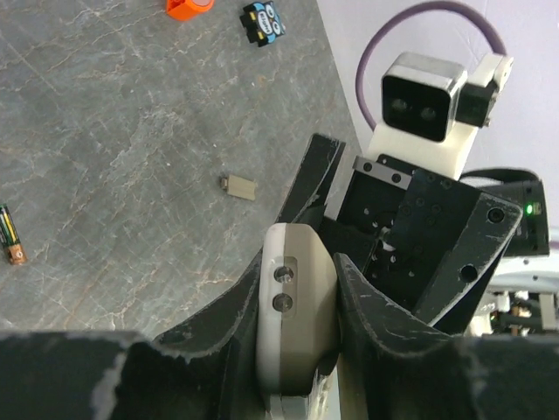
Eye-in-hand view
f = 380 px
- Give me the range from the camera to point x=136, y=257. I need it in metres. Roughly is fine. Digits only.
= 0.36
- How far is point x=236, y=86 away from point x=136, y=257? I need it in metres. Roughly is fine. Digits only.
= 0.25
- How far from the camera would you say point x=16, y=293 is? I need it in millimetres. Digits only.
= 279
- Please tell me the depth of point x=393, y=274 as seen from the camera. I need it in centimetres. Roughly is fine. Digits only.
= 23
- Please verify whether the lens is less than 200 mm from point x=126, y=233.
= no
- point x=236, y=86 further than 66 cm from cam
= no
